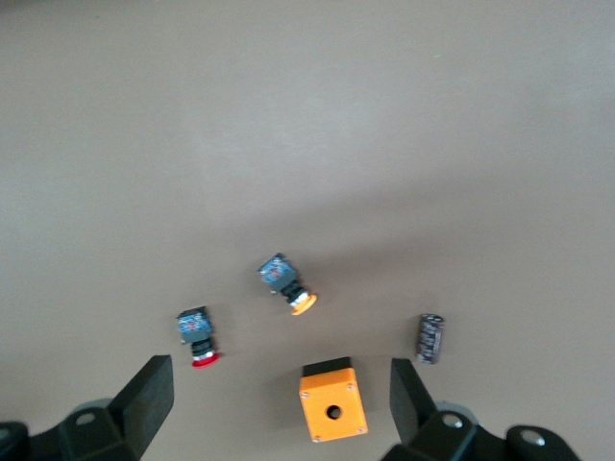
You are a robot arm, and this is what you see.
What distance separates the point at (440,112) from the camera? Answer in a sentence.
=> From the viewpoint of this photo, the point at (440,112) is 0.467 metres away.
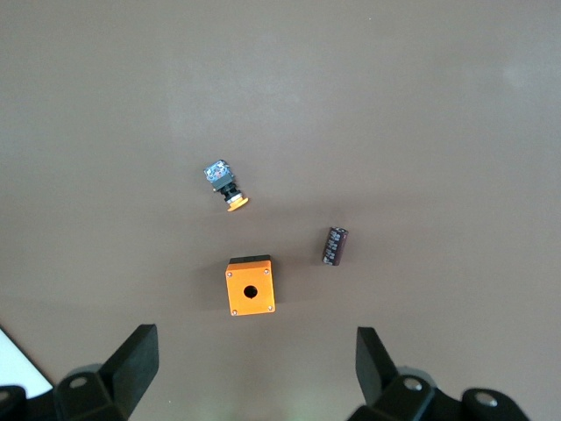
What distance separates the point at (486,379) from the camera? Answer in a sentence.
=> From the viewpoint of this photo, the point at (486,379) is 0.664 metres away.
